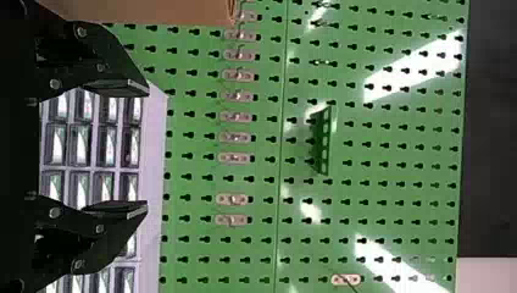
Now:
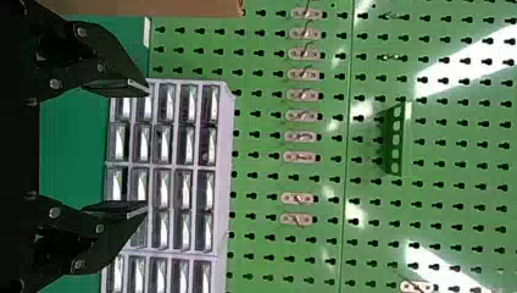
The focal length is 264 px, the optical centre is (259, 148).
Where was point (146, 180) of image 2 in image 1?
[61, 184]
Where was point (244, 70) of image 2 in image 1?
[178, 69]
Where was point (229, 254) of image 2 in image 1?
[162, 258]
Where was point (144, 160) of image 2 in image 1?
[57, 162]
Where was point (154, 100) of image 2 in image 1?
[70, 98]
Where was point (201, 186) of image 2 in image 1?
[123, 189]
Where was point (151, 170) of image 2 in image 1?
[67, 173]
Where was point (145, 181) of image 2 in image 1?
[59, 185]
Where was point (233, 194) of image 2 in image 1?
[166, 196]
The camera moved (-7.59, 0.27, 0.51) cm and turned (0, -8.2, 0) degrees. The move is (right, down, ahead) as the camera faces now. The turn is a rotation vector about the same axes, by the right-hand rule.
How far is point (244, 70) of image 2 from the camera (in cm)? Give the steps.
Same point in image 1: (178, 69)
Lens distortion: small
Corrected for the turn = (178, 69) rotated by (0, 8.2, 0) degrees = (218, 72)
Shift in x = 218 - 244 = -26 px
Pixels from centre = 218 - 259 = -41 px
Depth = (focal length * move right - pixels from centre * move ahead) / shift = (264 * (-7.59) - (-41) * 0.51) / (-26) = (-2003.76 - (-20.91)) / (-26) = -1982.85 / (-26) = 76.3 cm
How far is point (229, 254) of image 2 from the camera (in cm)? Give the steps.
Same point in image 1: (162, 258)
Lens distortion: small
Corrected for the turn = (162, 258) rotated by (0, 8.2, 0) degrees = (203, 254)
Shift in x = 203 - 229 = -26 px
Pixels from centre = 203 - 259 = -56 px
Depth = (focal length * move right - pixels from centre * move ahead) / shift = (264 * (-7.59) - (-56) * 0.51) / (-26) = (-2003.76 - (-28.56)) / (-26) = -1975.2 / (-26) = 76.0 cm
